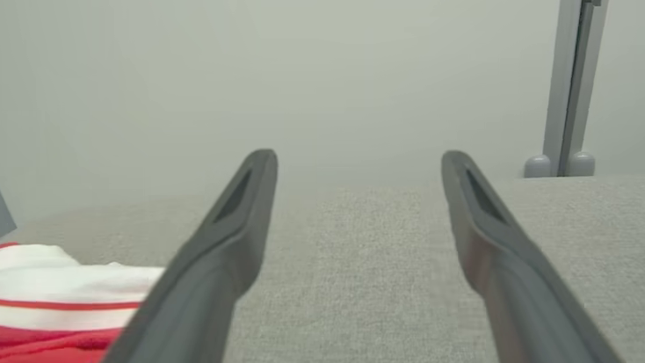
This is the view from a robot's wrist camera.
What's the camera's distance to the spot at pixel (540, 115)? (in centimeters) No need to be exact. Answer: 60 cm
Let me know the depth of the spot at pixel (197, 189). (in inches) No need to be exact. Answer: 29 in
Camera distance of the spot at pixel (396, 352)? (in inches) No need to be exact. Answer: 9 in
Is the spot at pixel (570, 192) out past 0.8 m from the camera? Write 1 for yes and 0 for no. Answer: 0
